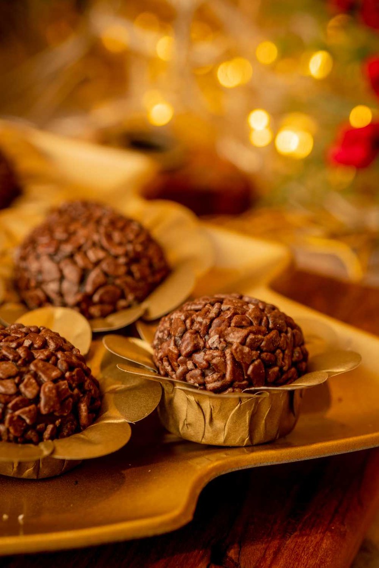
What's the straight distance from the spot at (x=309, y=422) over to the chocolate truffle at (x=230, y=345)? Give it in mm.
approximately 31 mm

Report the depth difference of the spot at (x=191, y=270) with respect to the chocolate truffle at (x=230, y=345). Give it in mm.
approximately 51 mm

how far away is the gold dessert liner at (x=235, y=407) from the camera in this shot
Give it in mm.
approximately 188 mm

Say whether the spot at (x=5, y=269) is located less than 100 mm from the camera that shot this.
no

the camera and the spot at (x=351, y=464) less than 400 mm apart?
yes

Give me the range from the camera to the spot at (x=309, y=422). Give it in mm.
approximately 206 mm

